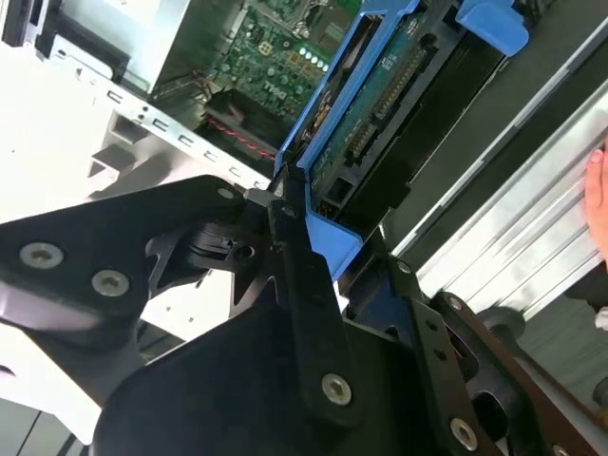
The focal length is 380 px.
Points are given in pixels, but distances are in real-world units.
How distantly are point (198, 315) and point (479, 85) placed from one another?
1.875ft

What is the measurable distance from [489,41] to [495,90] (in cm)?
29.9

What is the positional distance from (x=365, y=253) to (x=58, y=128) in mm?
495

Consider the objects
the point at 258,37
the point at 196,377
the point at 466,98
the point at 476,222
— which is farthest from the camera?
the point at 476,222

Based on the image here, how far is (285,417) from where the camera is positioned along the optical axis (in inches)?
2.45

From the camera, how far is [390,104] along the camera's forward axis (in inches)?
4.59

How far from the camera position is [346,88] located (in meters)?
0.149

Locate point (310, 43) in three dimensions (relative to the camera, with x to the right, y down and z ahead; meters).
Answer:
(0.008, -0.189, 0.387)

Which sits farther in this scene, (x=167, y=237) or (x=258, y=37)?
(x=258, y=37)

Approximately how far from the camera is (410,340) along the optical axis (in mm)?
89

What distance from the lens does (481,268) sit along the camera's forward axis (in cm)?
51.9

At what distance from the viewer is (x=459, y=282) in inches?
20.98

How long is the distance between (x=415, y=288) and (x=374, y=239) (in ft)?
0.089

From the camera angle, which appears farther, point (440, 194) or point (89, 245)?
point (440, 194)

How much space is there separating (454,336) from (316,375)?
62 millimetres

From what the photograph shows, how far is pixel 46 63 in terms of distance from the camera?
271 mm

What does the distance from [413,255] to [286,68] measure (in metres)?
0.238

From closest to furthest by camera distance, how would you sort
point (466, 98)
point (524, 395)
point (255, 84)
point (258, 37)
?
1. point (524, 395)
2. point (466, 98)
3. point (258, 37)
4. point (255, 84)

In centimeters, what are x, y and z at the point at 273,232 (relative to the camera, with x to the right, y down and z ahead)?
(-0.8, 0.2, 10.5)

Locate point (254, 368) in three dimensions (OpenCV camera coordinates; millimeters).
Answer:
(-9, 26, 69)

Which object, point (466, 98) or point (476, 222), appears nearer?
point (466, 98)

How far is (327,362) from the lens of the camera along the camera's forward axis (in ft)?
0.220

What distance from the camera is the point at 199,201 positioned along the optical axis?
0.100 m
